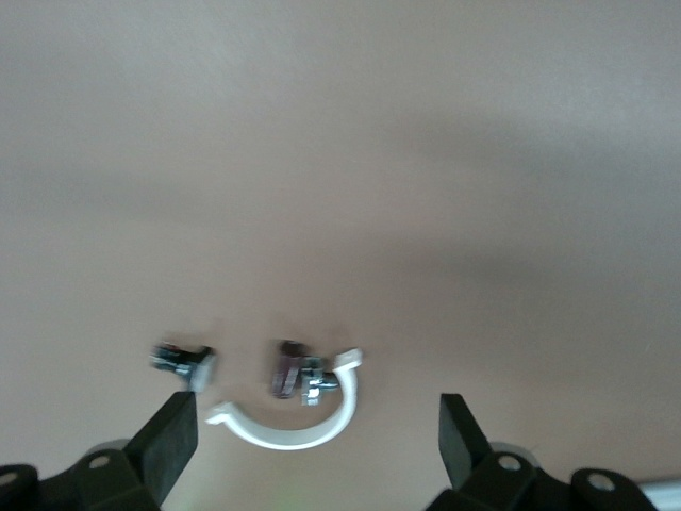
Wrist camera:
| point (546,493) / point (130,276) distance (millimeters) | 437 |
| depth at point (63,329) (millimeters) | 464 |
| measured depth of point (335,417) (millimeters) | 496 |
